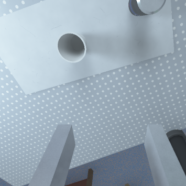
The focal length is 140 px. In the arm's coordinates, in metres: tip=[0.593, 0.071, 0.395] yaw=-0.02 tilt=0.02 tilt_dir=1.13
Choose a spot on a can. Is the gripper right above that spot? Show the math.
Can: pixel (145, 7)
Spot straight below the gripper: (109, 53)
Error right in the picture ≈ 0.065 m
Error up in the picture ≈ 0.106 m
Picture right, in the arm's axes = (cos(yaw), sin(yaw)) = (cos(-0.02), sin(-0.02)) = (1.000, -0.020)
Picture up, in the arm's axes = (-sin(yaw), cos(yaw)) = (0.020, 1.000)
Move = error right × picture right + error up × picture up = 0.065 × (1.000, -0.020) + 0.106 × (0.020, 1.000) = (0.067, 0.105) m
Goal = tip + move = (0.593, 0.071) + (0.067, 0.105) = (0.660, 0.176) m
Length of the move = √(0.067² + 0.105²) = 0.125 m
Lined up (within 0.02 m)? 0.125 ≥ 0.02, so no
